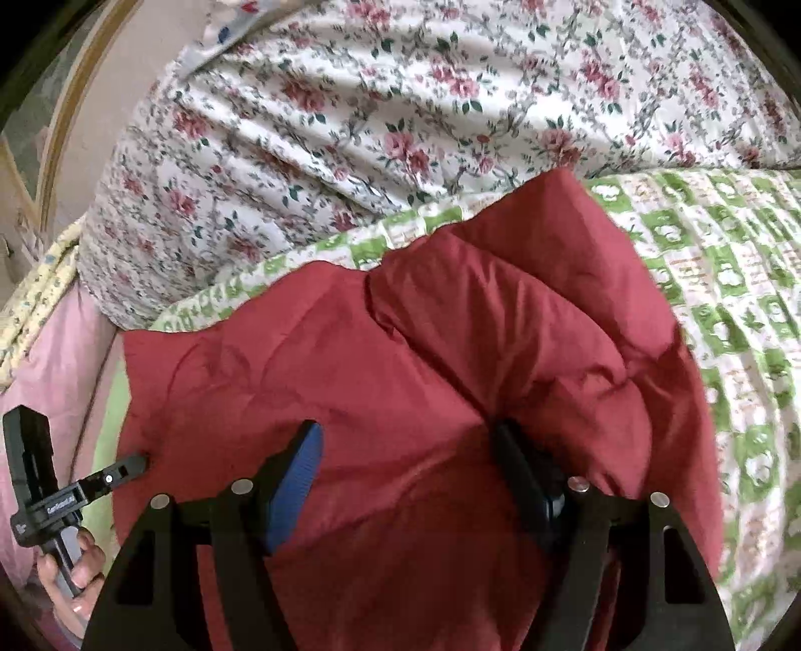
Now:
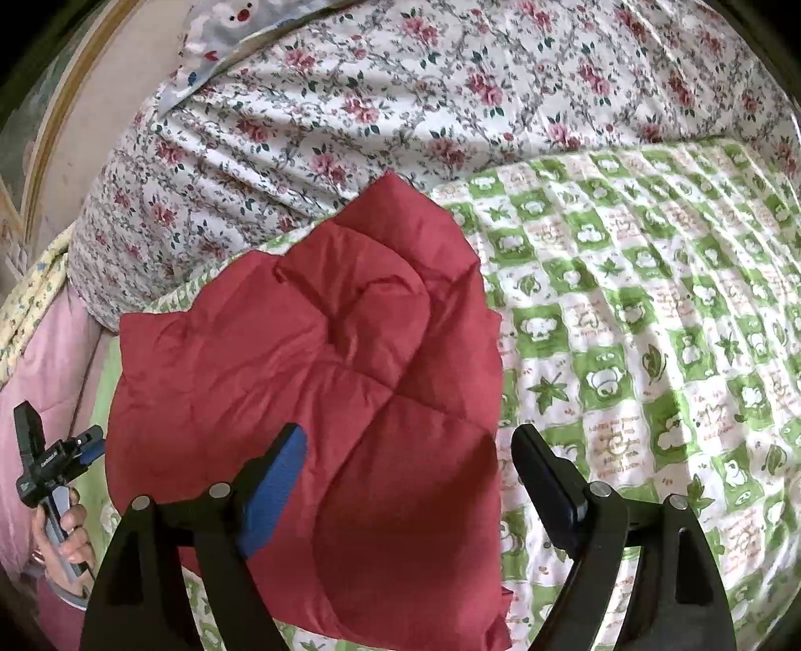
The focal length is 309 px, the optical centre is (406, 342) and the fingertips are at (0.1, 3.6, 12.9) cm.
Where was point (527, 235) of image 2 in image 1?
[670, 270]
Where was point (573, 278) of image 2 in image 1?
[723, 333]
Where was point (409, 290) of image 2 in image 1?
[608, 378]
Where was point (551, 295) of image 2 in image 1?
[708, 355]
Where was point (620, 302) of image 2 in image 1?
[767, 368]
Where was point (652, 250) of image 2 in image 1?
[780, 301]
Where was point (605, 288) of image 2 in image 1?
[754, 349]
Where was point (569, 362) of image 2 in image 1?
[730, 446]
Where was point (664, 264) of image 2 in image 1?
[791, 319]
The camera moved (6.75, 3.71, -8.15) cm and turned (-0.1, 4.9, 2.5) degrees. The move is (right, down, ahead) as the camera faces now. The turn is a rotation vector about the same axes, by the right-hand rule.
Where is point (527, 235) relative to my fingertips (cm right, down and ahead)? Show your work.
Match in image 1: (670, 270)
Lens distortion: too large to triangulate
Depth ≈ 25.9 cm
Right of the camera ≈ 11.3 cm
Down from the camera ≈ -10.0 cm
From the fingertips = (right, down, depth) − fingertips = (11.3, -10.0, 25.9) − (0.1, 3.6, 12.9) = (11.2, -13.6, 13.0) cm
Between the fingers? no
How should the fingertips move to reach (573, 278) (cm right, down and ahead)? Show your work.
Match in image 1: (723, 333)
Lens distortion: too large to triangulate
Depth ≈ 22.0 cm
Right of the camera ≈ 13.6 cm
Down from the camera ≈ -5.2 cm
From the fingertips = (right, down, depth) − fingertips = (13.6, -5.2, 22.0) − (0.1, 3.6, 12.9) = (13.5, -8.8, 9.1) cm
Between the fingers? no
